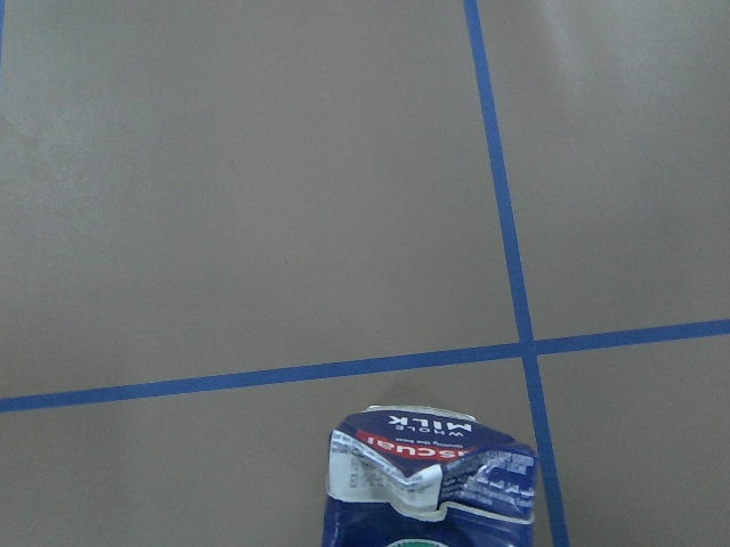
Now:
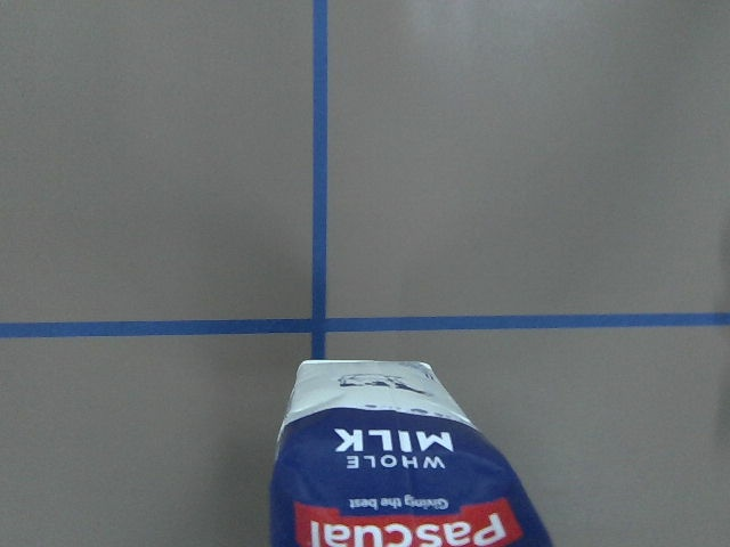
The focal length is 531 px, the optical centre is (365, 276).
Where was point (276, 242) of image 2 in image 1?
[472, 271]
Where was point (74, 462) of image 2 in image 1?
[298, 512]
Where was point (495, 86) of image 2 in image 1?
[664, 97]
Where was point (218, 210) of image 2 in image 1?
[413, 248]
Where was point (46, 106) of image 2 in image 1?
[257, 179]
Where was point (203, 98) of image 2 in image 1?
[389, 152]
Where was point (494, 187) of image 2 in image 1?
[686, 190]
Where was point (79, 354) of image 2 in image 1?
[297, 400]
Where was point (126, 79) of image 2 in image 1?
[321, 147]
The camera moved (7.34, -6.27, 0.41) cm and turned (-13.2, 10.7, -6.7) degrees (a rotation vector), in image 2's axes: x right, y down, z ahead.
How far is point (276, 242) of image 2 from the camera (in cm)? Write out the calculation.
Same point in image 1: (472, 271)
Lens distortion: small
Without the rotation = (472, 271) rotated by (13.2, -10.7, 6.7) degrees = (380, 154)
Disparity in x = 380 − 276 = 104 px
Pixels from centre = 380 − 365 = 15 px
Depth = (focal length × move right − pixels from centre × move ahead) ÷ disparity = (531 × 7.34 − 15 × 0.41) ÷ 104 = (3897.54 − 6.15) ÷ 104 = 3891.39 ÷ 104 = 37.4 cm
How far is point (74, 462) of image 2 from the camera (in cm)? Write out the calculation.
Same point in image 1: (298, 512)
Lens distortion: small
Without the rotation = (298, 512) rotated by (13.2, -10.7, 6.7) degrees = (182, 369)
Disparity in x = 182 − 74 = 108 px
Pixels from centre = 182 − 365 = -183 px
Depth = (focal length × move right − pixels from centre × move ahead) ÷ disparity = (531 × 7.34 − (-183) × 0.41) ÷ 108 = (3897.54 − (-75.03)) ÷ 108 = 3972.57 ÷ 108 = 36.8 cm
